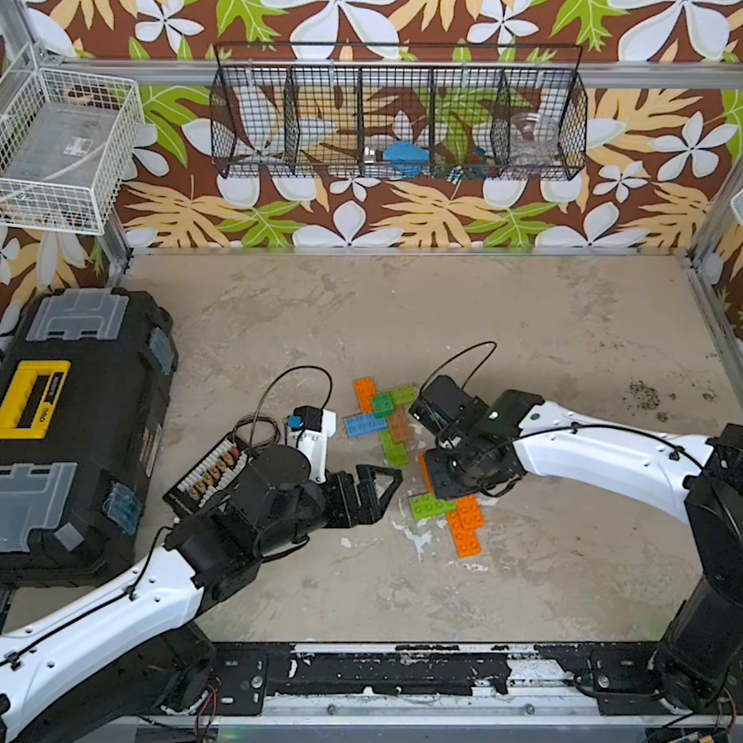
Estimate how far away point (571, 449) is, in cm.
56.9
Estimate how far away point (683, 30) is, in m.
0.918
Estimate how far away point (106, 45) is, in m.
0.933
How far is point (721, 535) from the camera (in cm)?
45.4
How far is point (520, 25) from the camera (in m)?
0.903
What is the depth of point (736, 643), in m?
0.568
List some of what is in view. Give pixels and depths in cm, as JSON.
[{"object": "orange brick", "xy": [365, 388], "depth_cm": 101.1}, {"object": "tan brick", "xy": [400, 434], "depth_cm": 95.5}, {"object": "black wire basket", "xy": [484, 111], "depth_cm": 99.3}, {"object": "black yellow toolbox", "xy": [70, 428], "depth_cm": 79.3}, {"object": "white wire basket", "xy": [48, 150], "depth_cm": 86.7}, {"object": "black base rail", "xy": [617, 678], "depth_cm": 75.8}]
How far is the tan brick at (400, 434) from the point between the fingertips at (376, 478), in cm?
16.3
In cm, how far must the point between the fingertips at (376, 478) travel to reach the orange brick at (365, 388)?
23.3
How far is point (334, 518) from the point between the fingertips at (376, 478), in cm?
10.2
